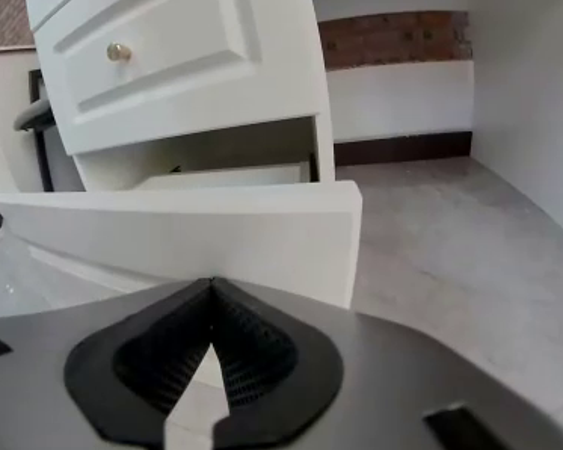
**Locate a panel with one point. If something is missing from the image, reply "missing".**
(181, 234)

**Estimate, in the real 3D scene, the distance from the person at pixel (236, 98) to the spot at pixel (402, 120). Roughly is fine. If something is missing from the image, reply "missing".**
missing

